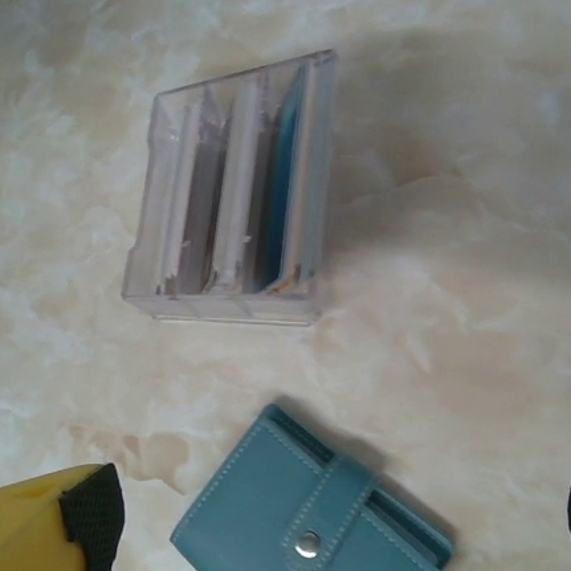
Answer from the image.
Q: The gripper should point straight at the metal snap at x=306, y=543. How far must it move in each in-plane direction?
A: left: 0.015 m, down: 0.113 m
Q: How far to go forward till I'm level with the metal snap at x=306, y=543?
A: 0.079 m
